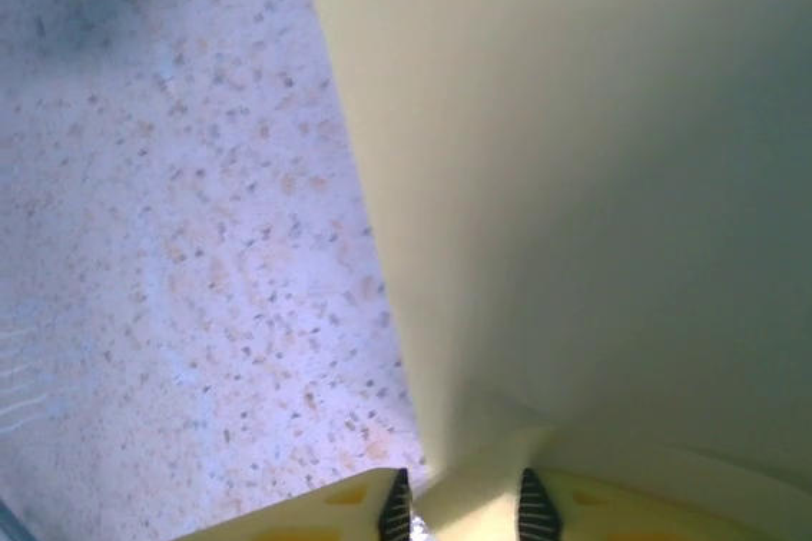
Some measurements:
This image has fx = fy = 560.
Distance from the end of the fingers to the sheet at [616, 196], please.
~5.5 cm
